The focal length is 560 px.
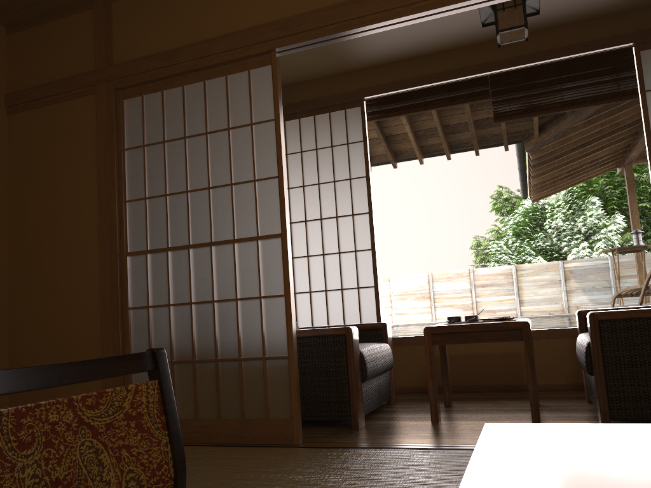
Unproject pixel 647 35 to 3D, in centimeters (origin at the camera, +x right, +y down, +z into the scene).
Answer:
(215, -146, 376)

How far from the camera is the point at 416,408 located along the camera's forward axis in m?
3.40

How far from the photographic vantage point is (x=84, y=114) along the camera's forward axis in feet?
10.6

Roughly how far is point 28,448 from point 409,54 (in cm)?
396

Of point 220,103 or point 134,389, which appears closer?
point 134,389

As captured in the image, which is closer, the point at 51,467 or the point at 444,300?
the point at 51,467

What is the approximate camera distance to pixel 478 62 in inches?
163

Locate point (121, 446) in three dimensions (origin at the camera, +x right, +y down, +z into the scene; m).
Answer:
(-0.38, 0.36, 1.05)

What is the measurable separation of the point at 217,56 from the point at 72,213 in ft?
3.99

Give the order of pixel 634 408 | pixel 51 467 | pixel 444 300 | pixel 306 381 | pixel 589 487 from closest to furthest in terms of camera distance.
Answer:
pixel 589 487 < pixel 51 467 < pixel 634 408 < pixel 306 381 < pixel 444 300

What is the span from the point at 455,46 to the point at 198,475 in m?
3.41

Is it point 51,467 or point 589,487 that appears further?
point 51,467

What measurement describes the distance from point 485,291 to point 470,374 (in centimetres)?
615

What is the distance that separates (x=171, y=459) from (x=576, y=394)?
3065 millimetres

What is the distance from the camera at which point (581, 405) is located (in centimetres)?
315

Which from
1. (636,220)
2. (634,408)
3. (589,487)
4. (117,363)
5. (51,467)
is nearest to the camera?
(589,487)

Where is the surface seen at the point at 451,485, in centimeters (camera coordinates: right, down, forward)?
(42, 77, 188)

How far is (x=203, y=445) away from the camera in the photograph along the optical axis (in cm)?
276

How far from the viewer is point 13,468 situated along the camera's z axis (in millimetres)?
857

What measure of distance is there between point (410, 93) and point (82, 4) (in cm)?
235

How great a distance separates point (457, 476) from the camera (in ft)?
6.50

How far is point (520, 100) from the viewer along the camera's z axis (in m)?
4.08

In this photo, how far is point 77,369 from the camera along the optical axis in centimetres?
103
